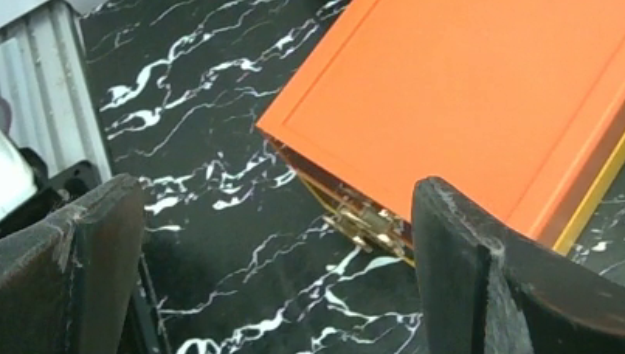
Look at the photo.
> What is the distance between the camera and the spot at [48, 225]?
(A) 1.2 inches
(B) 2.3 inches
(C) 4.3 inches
(C) 4.3 inches
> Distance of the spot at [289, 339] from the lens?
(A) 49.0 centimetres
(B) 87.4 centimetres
(A) 49.0 centimetres
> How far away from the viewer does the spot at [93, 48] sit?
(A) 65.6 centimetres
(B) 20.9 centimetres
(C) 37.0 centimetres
(A) 65.6 centimetres
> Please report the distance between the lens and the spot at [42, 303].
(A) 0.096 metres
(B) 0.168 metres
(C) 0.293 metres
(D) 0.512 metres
(A) 0.096 metres
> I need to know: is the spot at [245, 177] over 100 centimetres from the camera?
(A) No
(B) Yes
(A) No
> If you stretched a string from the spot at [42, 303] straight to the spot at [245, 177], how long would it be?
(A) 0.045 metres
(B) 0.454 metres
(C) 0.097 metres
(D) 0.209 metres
(B) 0.454 metres
